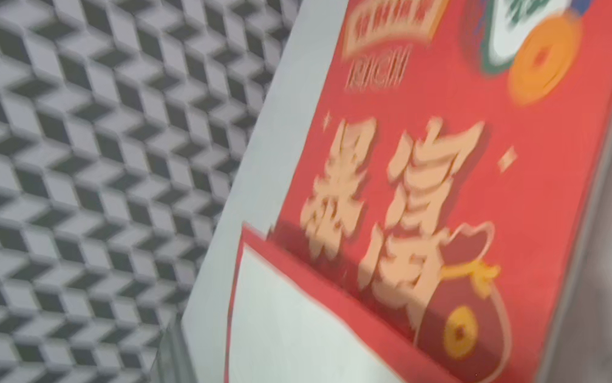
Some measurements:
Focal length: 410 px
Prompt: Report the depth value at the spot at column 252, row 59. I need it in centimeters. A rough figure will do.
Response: 51

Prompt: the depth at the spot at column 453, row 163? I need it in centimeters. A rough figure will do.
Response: 13

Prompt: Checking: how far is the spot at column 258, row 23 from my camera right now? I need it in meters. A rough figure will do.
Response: 0.51

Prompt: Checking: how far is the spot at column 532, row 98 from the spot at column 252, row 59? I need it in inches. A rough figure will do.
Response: 17

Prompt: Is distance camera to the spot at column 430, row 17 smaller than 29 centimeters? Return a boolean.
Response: True

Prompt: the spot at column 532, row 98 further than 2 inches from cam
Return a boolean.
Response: True

